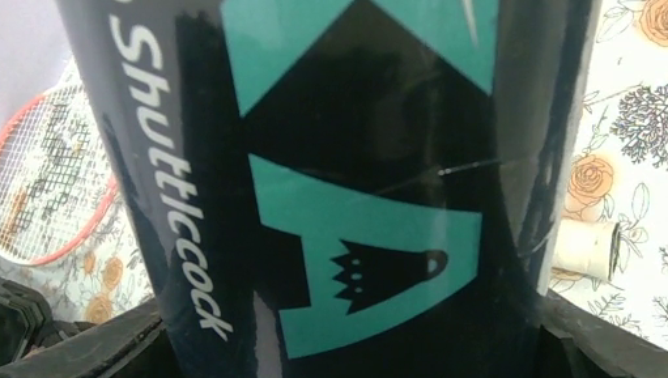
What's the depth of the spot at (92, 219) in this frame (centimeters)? 55.6 centimeters
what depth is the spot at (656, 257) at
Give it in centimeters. 28.0 centimeters
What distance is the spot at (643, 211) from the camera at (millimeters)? 289 millimeters
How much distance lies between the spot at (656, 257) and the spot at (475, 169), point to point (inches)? 10.6 inches
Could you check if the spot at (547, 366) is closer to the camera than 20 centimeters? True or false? True
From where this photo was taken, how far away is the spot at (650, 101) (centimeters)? 30.2 centimeters
